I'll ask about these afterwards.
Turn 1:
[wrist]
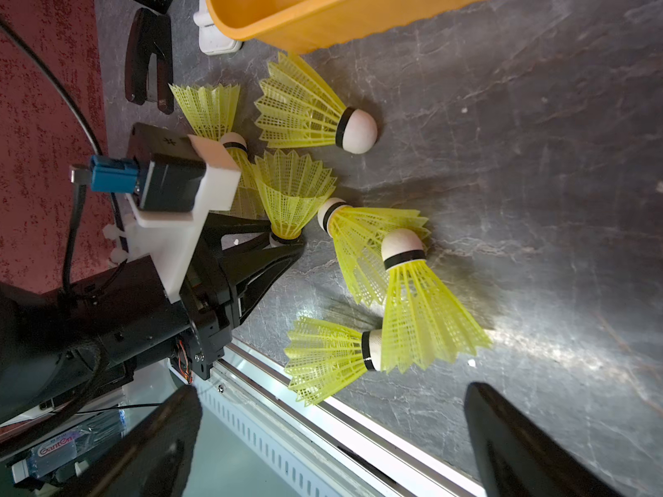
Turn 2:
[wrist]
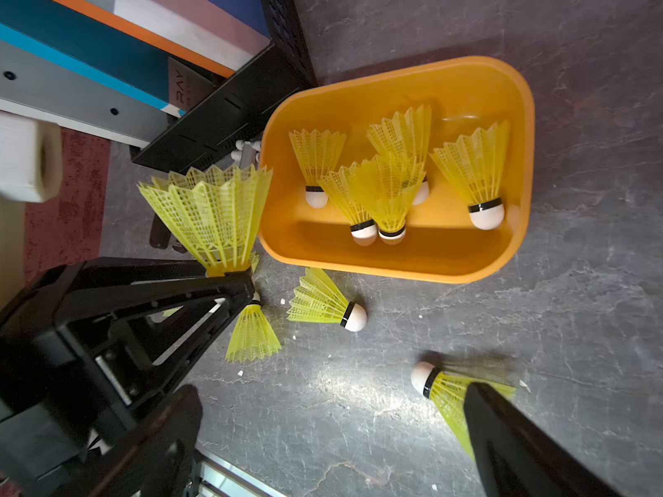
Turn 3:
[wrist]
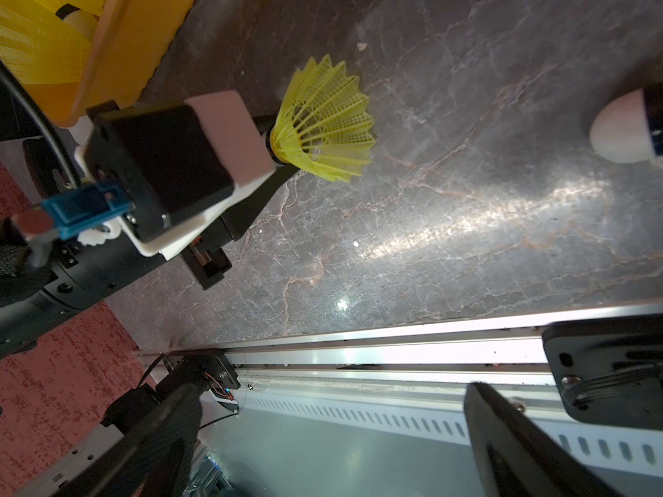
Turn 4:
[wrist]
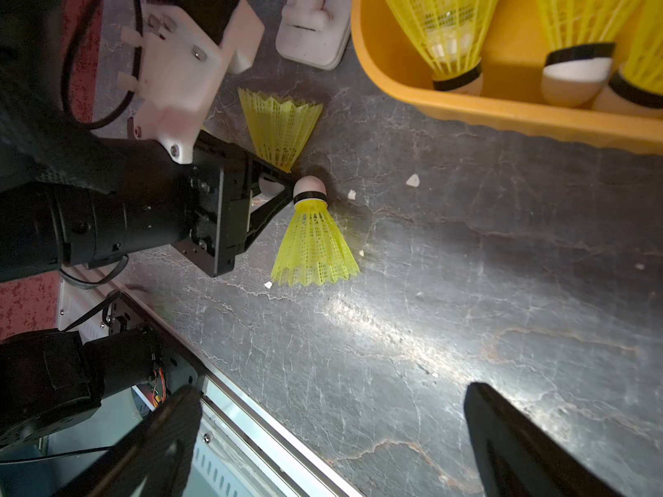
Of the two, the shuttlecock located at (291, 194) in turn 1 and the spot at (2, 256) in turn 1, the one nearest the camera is the shuttlecock located at (291, 194) in turn 1.
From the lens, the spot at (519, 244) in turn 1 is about 15.9 centimetres away.
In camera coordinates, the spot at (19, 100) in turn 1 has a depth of 47.5 centimetres.
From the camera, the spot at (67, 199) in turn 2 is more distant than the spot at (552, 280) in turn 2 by 33.1 centimetres.
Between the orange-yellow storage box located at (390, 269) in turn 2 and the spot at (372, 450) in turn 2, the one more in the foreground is the orange-yellow storage box located at (390, 269) in turn 2.
